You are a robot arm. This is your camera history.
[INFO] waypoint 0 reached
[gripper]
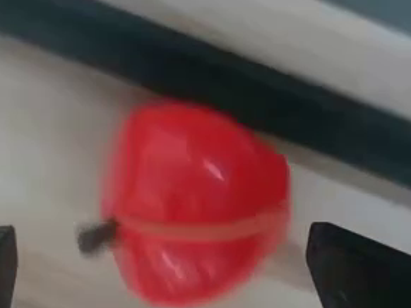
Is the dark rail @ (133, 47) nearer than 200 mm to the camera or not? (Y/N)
Y
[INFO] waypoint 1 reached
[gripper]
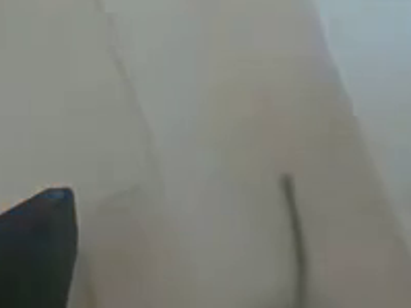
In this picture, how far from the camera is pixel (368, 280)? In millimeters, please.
approx. 140 mm
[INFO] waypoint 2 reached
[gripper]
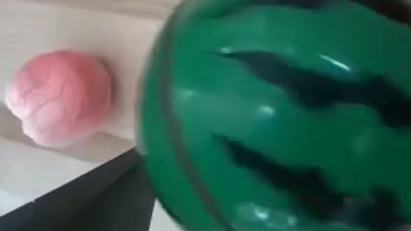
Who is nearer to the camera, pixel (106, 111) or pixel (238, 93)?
pixel (238, 93)
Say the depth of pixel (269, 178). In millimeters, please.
approx. 70 mm
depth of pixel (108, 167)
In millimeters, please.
approx. 95 mm
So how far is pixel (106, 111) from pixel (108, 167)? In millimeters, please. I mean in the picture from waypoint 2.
approx. 58 mm
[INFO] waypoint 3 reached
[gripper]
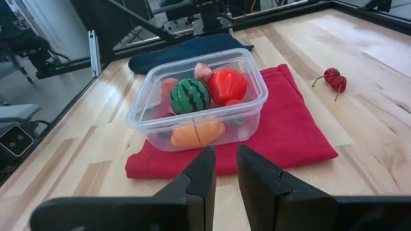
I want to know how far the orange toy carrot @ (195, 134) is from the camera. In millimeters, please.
approx. 249 mm
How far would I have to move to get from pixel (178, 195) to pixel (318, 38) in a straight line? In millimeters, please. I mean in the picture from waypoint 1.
approx. 45 mm
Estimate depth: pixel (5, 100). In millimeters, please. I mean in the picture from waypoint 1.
approx. 148 mm
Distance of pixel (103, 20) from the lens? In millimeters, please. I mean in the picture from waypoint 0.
approx. 141 mm
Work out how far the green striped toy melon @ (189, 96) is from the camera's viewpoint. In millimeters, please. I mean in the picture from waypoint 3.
approx. 291 mm
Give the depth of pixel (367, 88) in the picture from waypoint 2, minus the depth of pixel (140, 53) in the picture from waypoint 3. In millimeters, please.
-624 mm
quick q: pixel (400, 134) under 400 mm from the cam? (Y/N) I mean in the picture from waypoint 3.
Y
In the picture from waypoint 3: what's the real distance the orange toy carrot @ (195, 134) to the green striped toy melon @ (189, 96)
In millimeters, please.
approx. 65 mm
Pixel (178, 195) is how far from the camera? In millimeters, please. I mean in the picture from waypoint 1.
approx. 144 mm
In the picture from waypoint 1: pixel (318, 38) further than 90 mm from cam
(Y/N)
Y
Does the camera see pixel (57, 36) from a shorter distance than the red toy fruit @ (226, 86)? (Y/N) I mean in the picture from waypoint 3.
N
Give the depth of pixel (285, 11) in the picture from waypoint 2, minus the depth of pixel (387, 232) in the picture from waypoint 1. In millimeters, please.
-69 mm
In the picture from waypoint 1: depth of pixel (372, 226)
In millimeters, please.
approx. 140 mm
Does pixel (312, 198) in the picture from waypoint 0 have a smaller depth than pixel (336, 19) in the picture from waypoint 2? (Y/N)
N
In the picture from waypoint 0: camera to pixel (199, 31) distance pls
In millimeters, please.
approx. 147 mm
